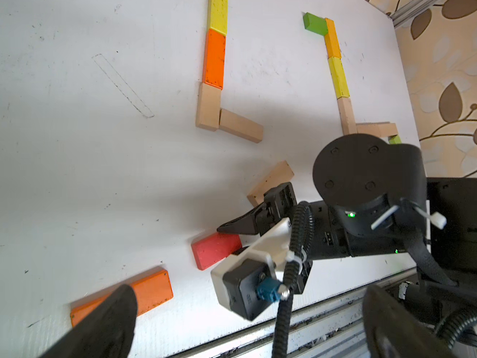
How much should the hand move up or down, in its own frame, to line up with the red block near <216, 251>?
Shift 14.1 cm down.
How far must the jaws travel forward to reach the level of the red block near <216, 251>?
15.8 cm along the approach axis.
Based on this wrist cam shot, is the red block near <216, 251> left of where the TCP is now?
Yes.
